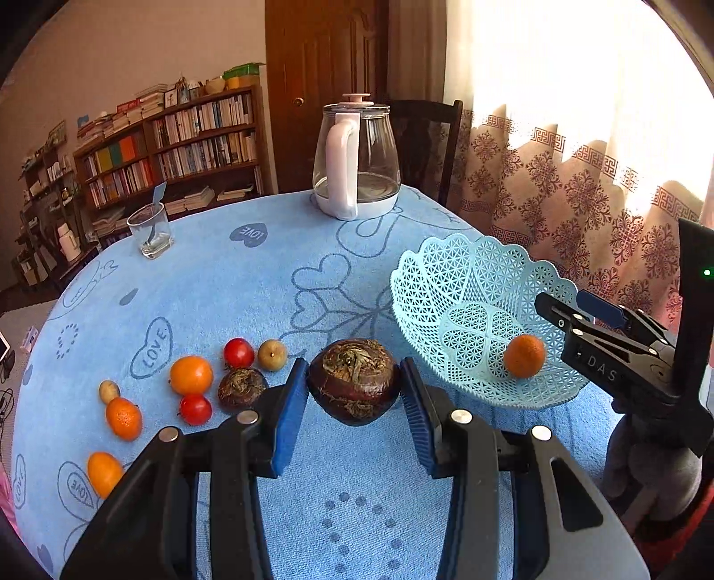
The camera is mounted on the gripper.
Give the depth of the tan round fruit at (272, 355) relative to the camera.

About 22.0 centimetres.

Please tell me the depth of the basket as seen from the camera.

About 30.3 centimetres.

